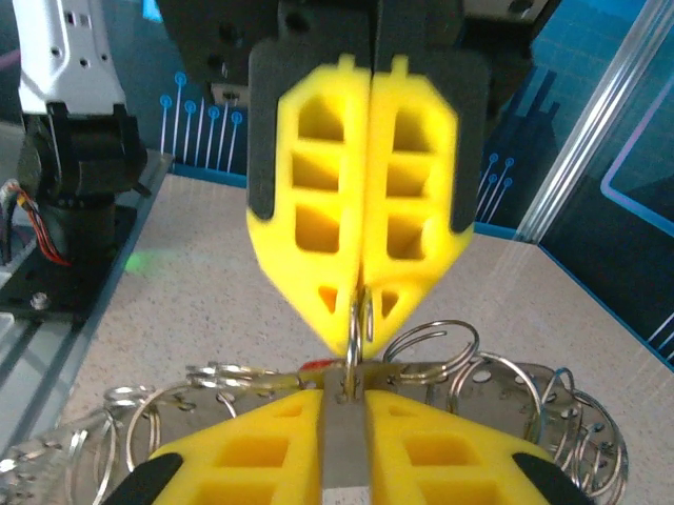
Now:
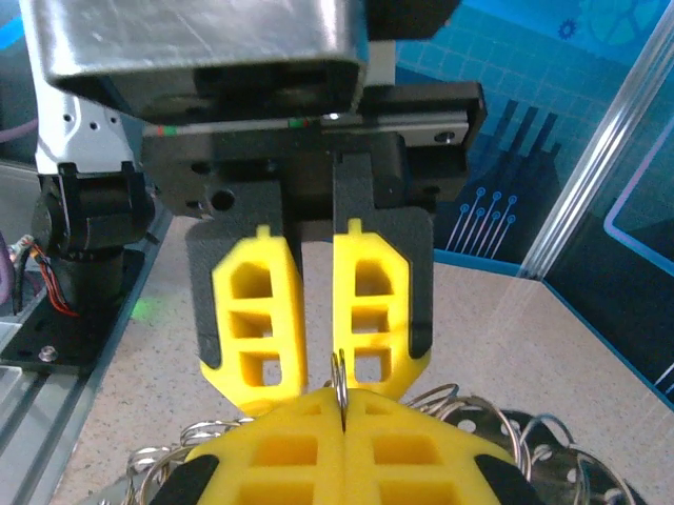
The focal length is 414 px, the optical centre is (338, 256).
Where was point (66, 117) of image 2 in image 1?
[54, 51]
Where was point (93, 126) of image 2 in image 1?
[83, 63]
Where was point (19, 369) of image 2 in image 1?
[11, 316]
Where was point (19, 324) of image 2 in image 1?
[9, 274]
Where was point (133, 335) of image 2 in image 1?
[127, 286]
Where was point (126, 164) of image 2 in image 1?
[118, 107]
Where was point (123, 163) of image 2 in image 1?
[115, 106]
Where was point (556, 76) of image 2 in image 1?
[556, 31]
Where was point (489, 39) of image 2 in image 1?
out of view
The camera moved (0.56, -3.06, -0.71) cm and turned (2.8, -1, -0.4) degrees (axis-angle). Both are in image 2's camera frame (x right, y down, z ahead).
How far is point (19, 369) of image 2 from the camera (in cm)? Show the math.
Match in image 1: (11, 316)
Lens distortion: small
Corrected for the turn = (11, 316) rotated by (-2.8, 1, 0.4) degrees = (20, 334)
Parallax in y = 334 - 369 = -35 px
Pixels from centre = 334 - 256 = 78 px
Depth = (focal length · move down - pixels from centre · move ahead) / parallax = (414 · (-3.06) - 78 · (-0.71)) / (-35) = (-1266.84 - (-55.38)) / (-35) = -1211.46 / (-35) = 34.6 cm
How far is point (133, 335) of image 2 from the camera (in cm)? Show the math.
Match in image 1: (127, 286)
Lens distortion: small
Corrected for the turn = (127, 286) rotated by (-2.8, 1, 0.4) degrees = (135, 305)
Parallax in y = 305 - 335 = -30 px
Pixels from centre = 305 - 256 = 49 px
Depth = (focal length · move down - pixels from centre · move ahead) / parallax = (414 · (-3.06) - 49 · (-0.71)) / (-30) = (-1266.84 - (-34.79)) / (-30) = -1232.05 / (-30) = 41.1 cm
